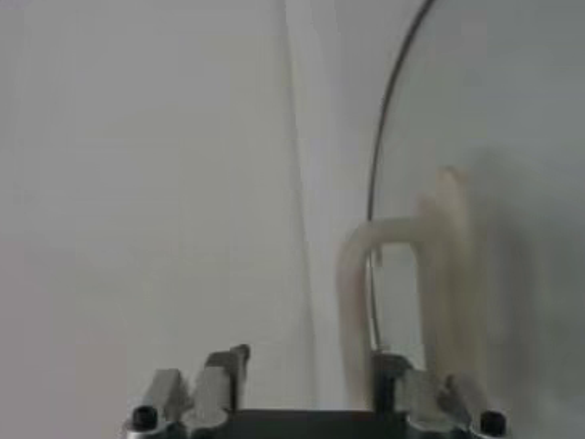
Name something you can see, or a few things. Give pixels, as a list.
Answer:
- handle (410, 270)

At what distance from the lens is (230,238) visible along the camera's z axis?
525mm

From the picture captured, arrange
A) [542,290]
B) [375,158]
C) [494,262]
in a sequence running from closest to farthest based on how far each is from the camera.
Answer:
[542,290], [494,262], [375,158]

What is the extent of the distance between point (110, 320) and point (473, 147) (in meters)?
0.394

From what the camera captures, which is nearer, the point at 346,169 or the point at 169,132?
the point at 346,169

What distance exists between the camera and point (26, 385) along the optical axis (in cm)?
49.6

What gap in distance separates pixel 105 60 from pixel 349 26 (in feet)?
0.831

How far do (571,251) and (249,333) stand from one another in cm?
39.1

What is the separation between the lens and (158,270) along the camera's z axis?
0.514 m

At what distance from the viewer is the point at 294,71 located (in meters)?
0.500

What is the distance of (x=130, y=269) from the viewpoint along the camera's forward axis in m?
0.509

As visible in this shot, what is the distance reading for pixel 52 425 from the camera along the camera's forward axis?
1.651ft

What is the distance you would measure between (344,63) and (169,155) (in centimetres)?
21.2

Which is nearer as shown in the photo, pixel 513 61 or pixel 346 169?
pixel 513 61

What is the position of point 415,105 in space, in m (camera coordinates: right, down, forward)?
(0.064, -0.059, 0.281)

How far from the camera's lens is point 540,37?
187 millimetres

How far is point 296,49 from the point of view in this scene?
487mm

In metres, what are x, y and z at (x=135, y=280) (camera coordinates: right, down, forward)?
(-0.153, 0.059, 0.511)
